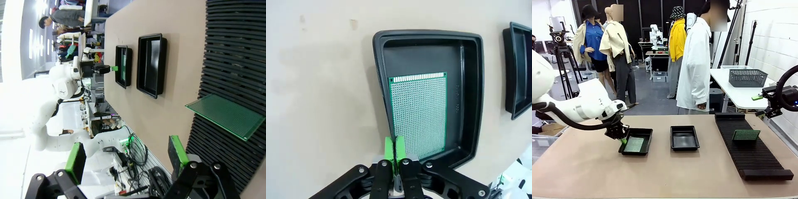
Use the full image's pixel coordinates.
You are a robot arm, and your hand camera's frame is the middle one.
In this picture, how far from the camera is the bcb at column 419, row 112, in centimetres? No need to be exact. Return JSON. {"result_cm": 17}
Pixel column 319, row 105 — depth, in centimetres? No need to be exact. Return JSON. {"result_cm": 15}
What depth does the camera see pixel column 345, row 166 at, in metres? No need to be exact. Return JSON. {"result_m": 0.17}
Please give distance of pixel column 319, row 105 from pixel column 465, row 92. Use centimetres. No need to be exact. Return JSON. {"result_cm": 18}
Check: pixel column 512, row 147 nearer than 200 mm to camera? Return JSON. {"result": false}
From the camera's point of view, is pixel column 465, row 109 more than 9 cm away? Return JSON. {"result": true}
